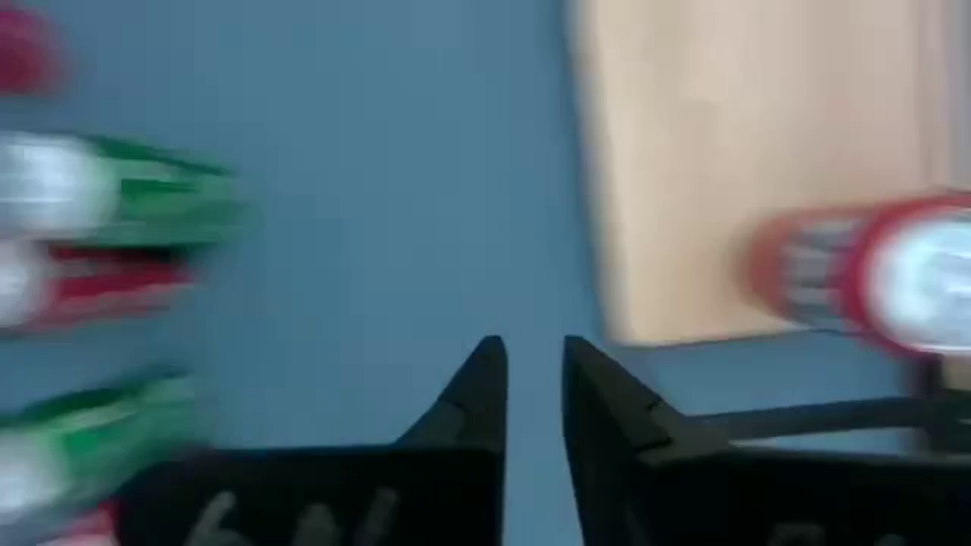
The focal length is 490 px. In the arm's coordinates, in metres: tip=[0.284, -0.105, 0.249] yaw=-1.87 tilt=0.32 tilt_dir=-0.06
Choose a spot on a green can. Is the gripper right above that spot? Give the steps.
Green can: at (106, 191)
Going straight down, the gripper lands at: (534, 284)
Error right in the image ≈ -0.226 m
Error up in the image ≈ 0.056 m
Image right, in the arm's axes = (cos(yaw), sin(yaw)) = (cos(-1.87), sin(-1.87)) = (-0.295, -0.956)
Image up, in the arm's axes = (-sin(yaw), cos(yaw)) = (0.956, -0.295)
Move = error right × image right + error up × image up = -0.226 × (-0.295, -0.956) + 0.056 × (0.956, -0.295) = (0.120, 0.200) m
Goal = tip + move = (0.284, -0.105) + (0.120, 0.200) = (0.404, 0.095) m
Distance to move = √(0.120² + 0.200²) = 0.233 m
Lined up (within 0.02 m)? 0.233 ≥ 0.02, so no
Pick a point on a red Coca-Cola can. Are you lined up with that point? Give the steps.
Red Coca-Cola can: at (65, 285)
Going straight down, the gripper lands at: (534, 284)
Error right in the image ≈ -0.270 m
Error up in the image ≈ 0.005 m
Image right, in the arm's axes = (cos(yaw), sin(yaw)) = (cos(-1.87), sin(-1.87)) = (-0.295, -0.956)
Image up, in the arm's axes = (-sin(yaw), cos(yaw)) = (0.956, -0.295)
Move = error right × image right + error up × image up = -0.270 × (-0.295, -0.956) + 0.005 × (0.956, -0.295) = (0.084, 0.257) m
Goal = tip + move = (0.284, -0.105) + (0.084, 0.257) = (0.368, 0.152) m
Distance to move = √(0.084² + 0.257²) = 0.270 m
Lined up (within 0.02 m)? 0.270 ≥ 0.02, so no
